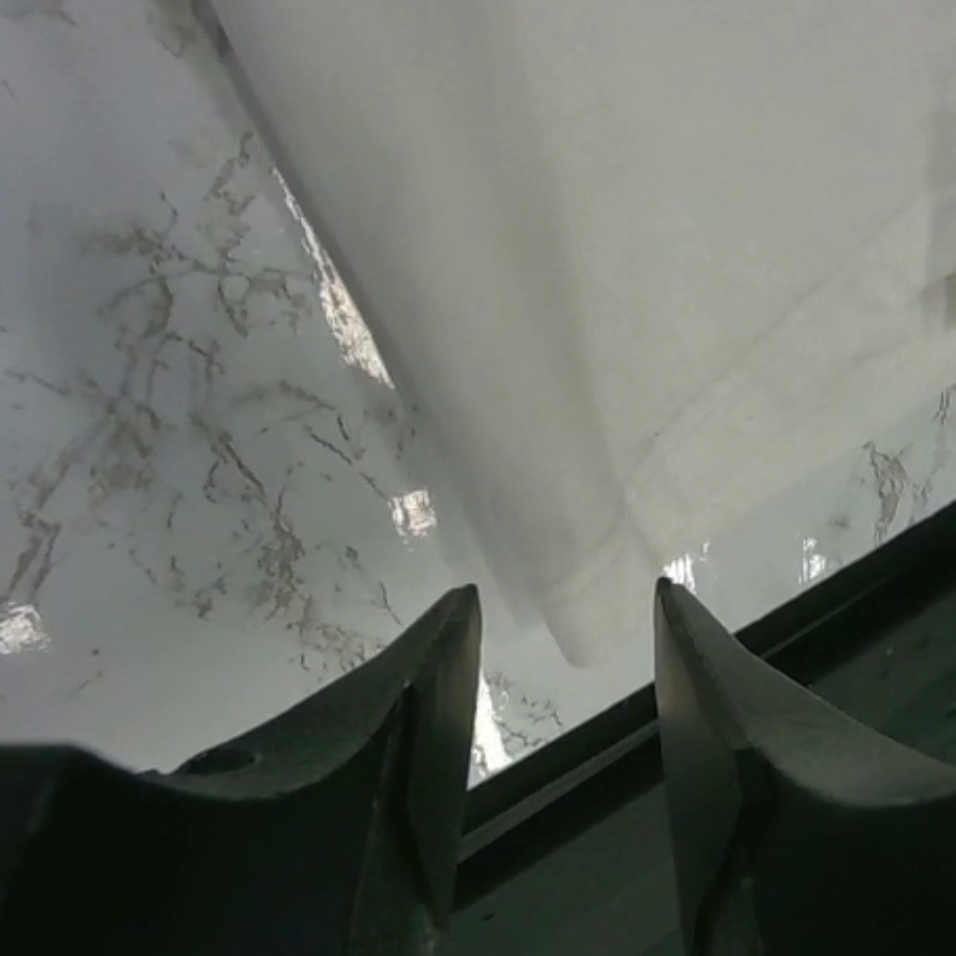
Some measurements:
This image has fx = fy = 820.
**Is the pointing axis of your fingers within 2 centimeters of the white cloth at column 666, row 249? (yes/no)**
no

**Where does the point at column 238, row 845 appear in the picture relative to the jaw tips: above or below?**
Below.

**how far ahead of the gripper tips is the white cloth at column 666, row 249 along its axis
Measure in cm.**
About 7.2 centimeters.

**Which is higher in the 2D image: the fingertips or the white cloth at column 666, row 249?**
The white cloth at column 666, row 249.

